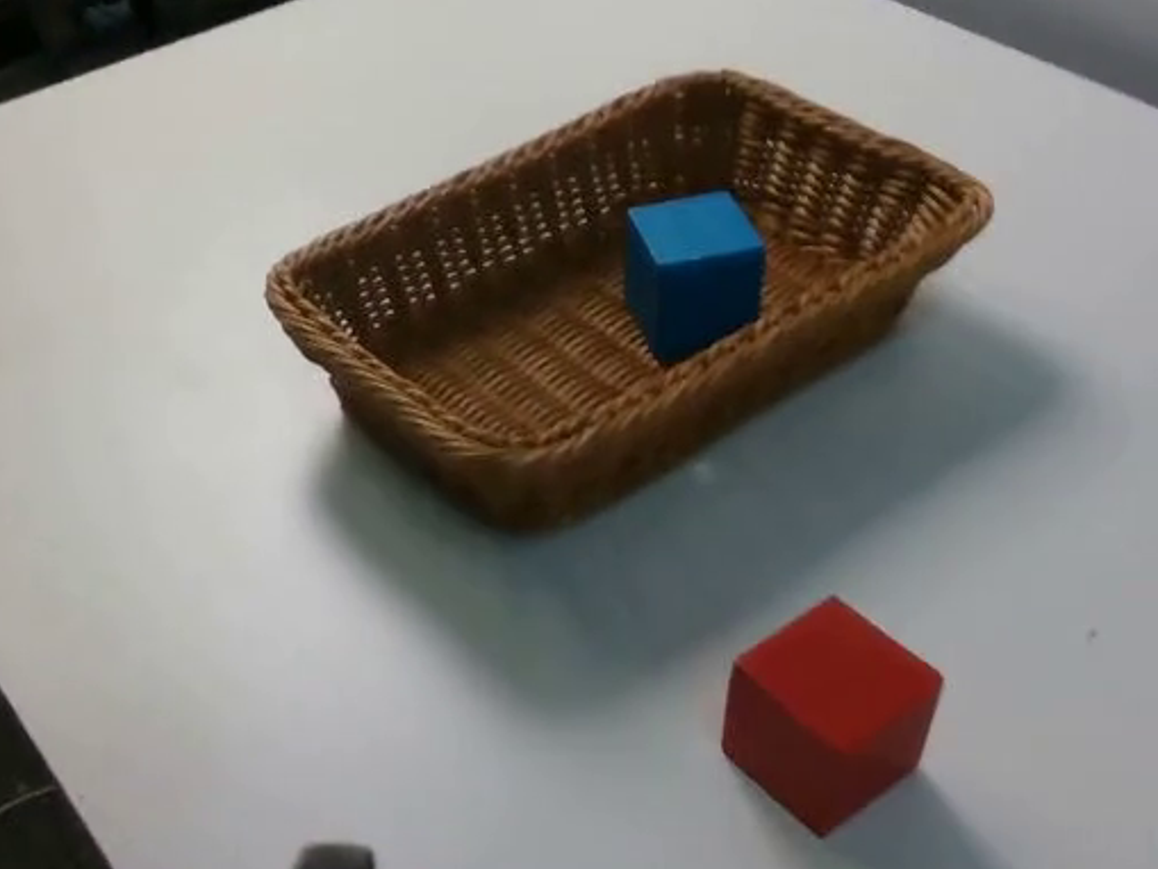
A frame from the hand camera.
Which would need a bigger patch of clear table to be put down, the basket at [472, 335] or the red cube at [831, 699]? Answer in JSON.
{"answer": "the basket"}
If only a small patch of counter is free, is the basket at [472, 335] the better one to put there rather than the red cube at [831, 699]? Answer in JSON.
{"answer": "no"}
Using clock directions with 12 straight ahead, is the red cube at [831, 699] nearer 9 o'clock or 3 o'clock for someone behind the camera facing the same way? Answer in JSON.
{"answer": "3 o'clock"}
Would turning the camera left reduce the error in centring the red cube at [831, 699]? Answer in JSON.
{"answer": "no"}
